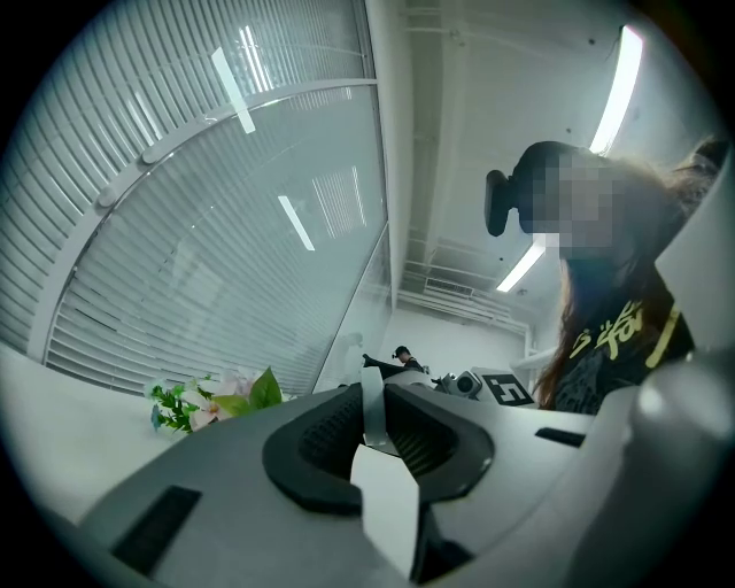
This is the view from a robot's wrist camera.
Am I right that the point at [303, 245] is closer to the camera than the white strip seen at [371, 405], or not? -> no
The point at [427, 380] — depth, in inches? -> 7.5 inches
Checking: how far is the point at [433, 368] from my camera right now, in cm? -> 286.2 centimetres
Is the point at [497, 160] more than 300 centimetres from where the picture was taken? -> no
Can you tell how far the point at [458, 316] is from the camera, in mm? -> 3319 millimetres
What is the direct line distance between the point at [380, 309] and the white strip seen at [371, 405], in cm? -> 218.5 centimetres
